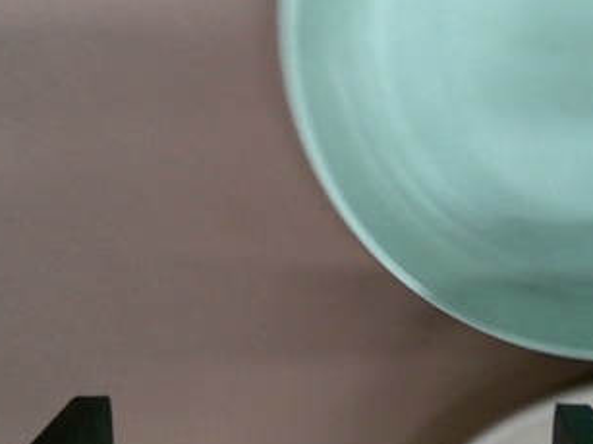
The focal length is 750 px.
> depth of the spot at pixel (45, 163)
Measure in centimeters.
Approximately 25 centimeters
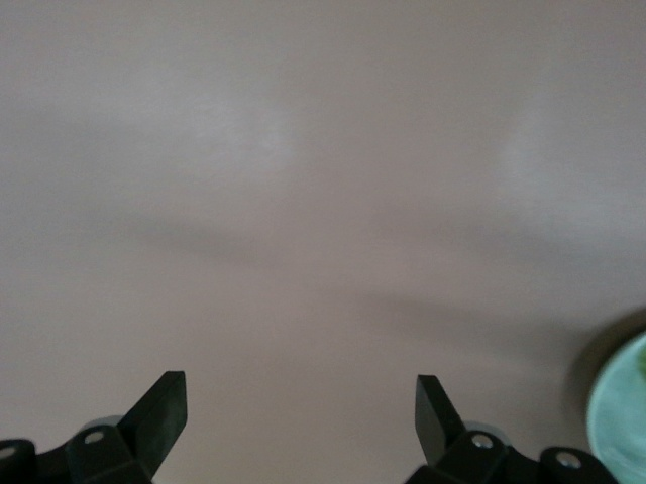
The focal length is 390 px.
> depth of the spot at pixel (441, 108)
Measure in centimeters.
Approximately 33 centimeters
